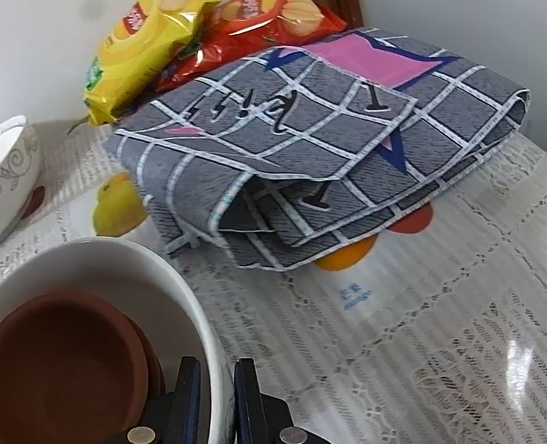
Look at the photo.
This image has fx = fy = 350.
At what distance from the camera does the spot at column 309, row 84 appear? (Unit: cm) Roughly is fine.
Answer:
24 centimetres
Checking: how far is the spot at column 242, row 429 from the spot at column 182, row 82? (Unit: cm) Roughly is fine.
Answer:
34 centimetres
Please give distance of the spot at column 309, row 84 from the spot at column 204, row 150. (Unit: cm) Roughly is fine.
Answer:
12 centimetres
How far does the spot at column 445, row 237 sit from the spot at column 433, row 34? (Unit: cm) Roughly is fine.
Answer:
34 centimetres
Compare the depth of the spot at column 433, row 34 and the spot at column 204, row 150; which is closer to the camera?
Answer:
the spot at column 204, row 150
What's the camera depth reading for the spot at column 445, row 237? (Unit: cm) Roughly is fine.
Answer:
18 centimetres
Tell me how far into the scene the spot at column 242, row 429 sits, measured from the camera. (Unit: cm) Roughly is fine.
Answer:
7 centimetres
the depth at the spot at column 182, row 82? (Unit: cm) Roughly is fine.
Answer:
34 centimetres
